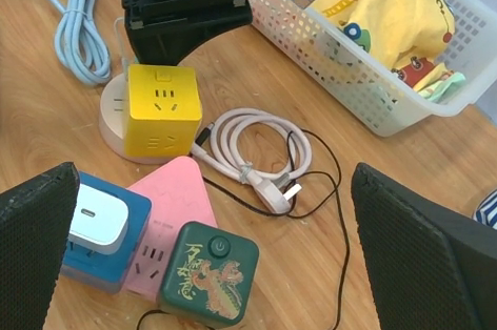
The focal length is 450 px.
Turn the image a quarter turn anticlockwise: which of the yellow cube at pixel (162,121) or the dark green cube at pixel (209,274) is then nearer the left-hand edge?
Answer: The yellow cube
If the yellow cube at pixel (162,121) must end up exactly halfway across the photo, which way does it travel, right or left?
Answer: Right
